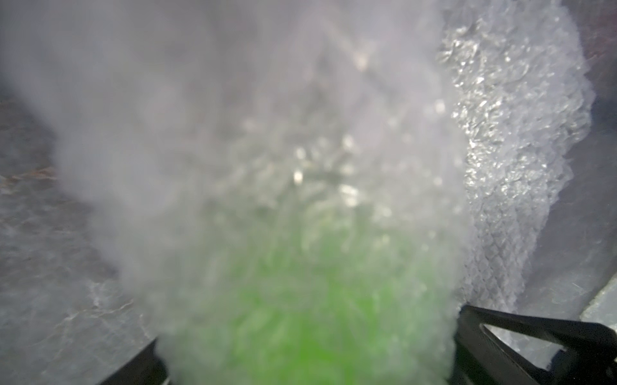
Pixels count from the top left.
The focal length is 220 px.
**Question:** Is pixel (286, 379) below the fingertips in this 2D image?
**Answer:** Yes

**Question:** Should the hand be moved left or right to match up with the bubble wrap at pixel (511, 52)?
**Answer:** Right

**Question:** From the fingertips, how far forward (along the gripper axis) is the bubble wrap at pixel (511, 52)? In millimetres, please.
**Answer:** 76 mm

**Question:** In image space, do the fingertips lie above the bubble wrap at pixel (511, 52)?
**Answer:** No

